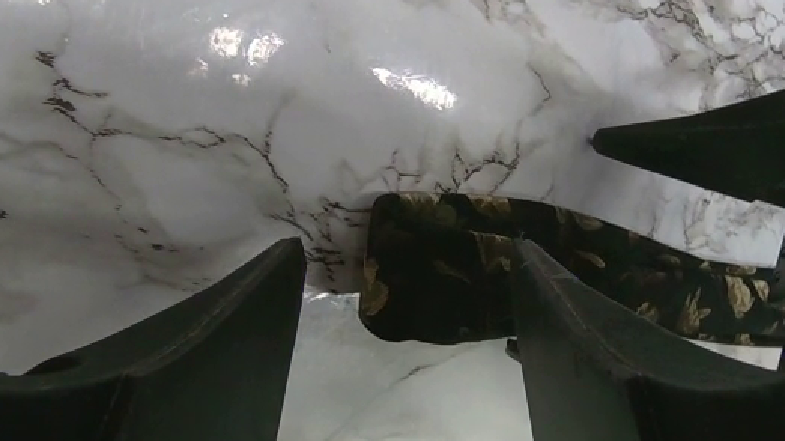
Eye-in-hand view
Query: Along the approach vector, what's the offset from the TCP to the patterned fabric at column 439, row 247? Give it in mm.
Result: 11 millimeters
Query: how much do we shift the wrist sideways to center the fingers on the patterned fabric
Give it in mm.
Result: right 10 millimeters
